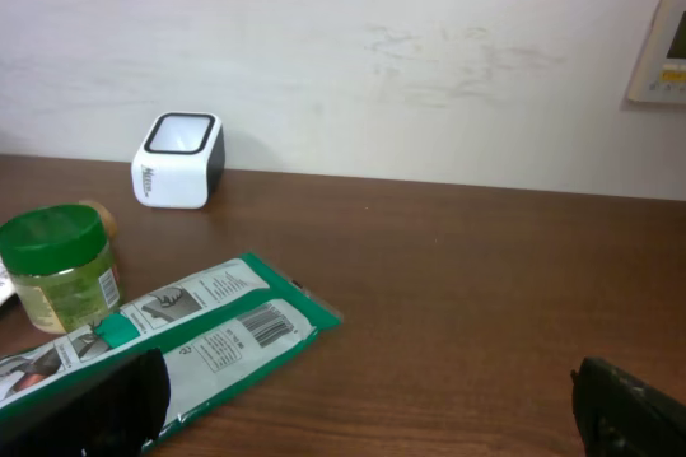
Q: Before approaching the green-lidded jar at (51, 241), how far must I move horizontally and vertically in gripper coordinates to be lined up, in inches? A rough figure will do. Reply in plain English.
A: It's 9 in left and 2 in down in the gripper's frame.
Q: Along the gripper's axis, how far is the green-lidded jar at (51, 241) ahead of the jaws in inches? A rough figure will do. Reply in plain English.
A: Roughly 7 in ahead of the tips.
